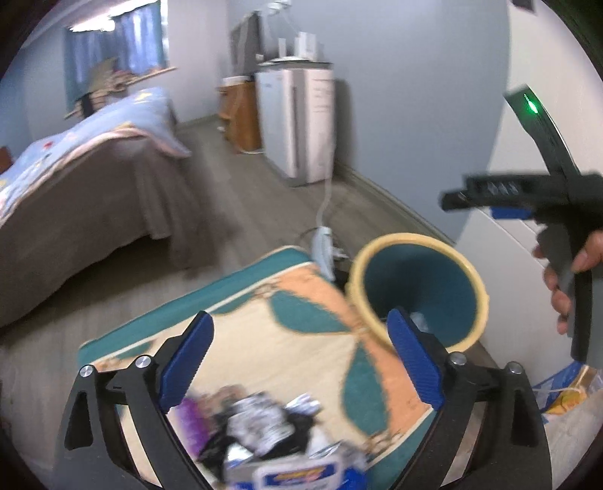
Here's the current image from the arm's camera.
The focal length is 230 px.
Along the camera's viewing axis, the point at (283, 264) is 419 mm out.
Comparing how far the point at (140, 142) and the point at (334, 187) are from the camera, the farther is the point at (334, 187).
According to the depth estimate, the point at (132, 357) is 277 mm from the camera.
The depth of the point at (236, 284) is 385 mm.
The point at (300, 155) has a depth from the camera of 1006 mm.
